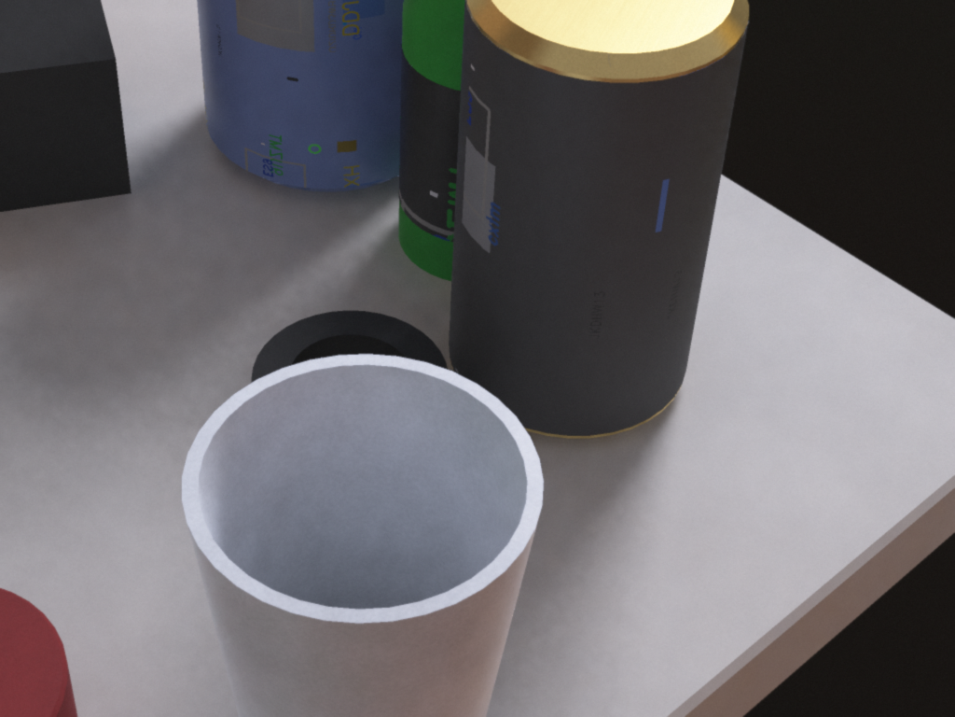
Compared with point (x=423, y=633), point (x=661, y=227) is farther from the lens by 11 cm.
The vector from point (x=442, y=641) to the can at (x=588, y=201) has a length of 13 cm.
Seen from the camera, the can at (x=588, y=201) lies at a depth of 41 cm.
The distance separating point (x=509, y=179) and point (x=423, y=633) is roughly 14 cm.
